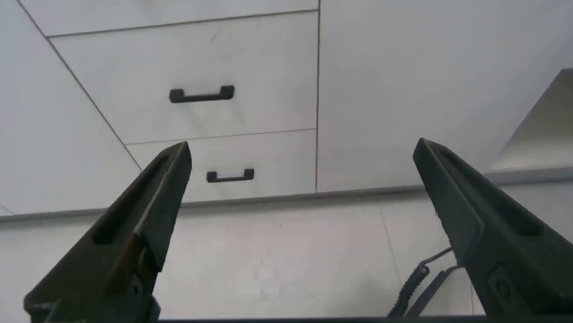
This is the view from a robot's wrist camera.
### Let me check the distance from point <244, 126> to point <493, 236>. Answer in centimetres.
50.2 cm

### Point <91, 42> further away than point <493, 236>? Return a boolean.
true

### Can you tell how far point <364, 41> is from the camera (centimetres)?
44.0 cm

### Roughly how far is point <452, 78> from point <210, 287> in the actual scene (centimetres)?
66.4 cm

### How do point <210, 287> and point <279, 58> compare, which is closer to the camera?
point <279, 58>

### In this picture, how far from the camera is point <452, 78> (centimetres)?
50.0 cm

